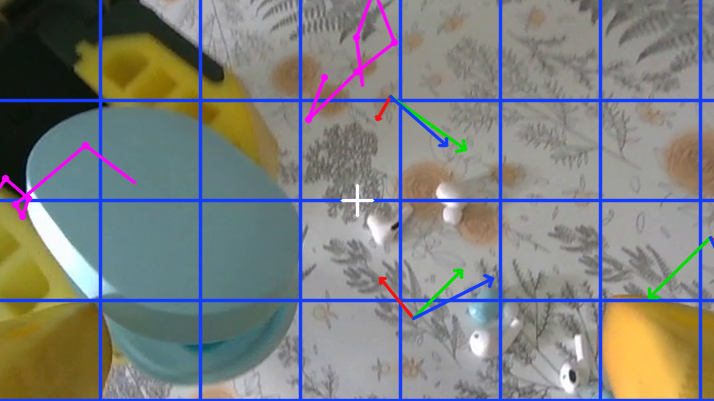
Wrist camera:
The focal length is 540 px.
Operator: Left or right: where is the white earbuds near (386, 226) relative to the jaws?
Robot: right
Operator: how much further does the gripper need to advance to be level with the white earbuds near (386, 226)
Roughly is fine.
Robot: 21 centimeters
